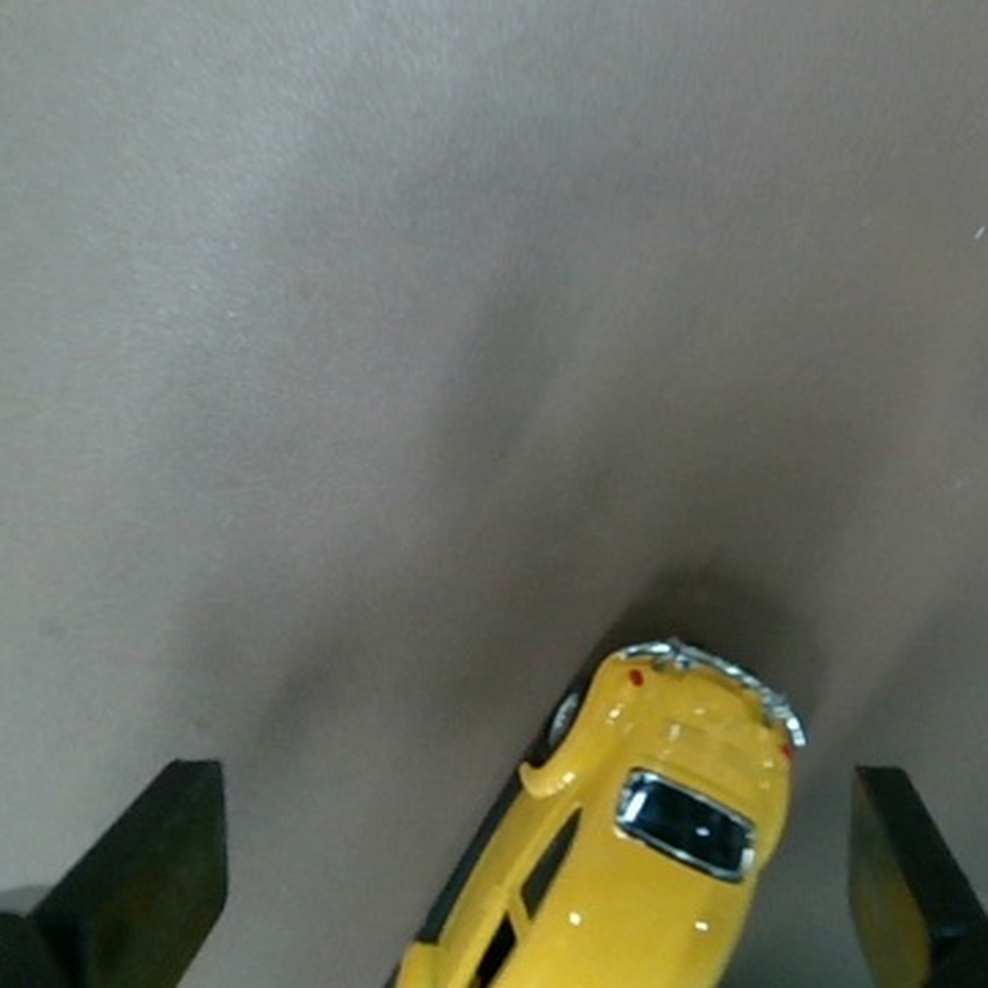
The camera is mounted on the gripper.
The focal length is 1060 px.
(1) tool tip to the car at (590, 910), distance please
No need to be exact. Tell me briefly.
Solution: Looks like 0.02 m.
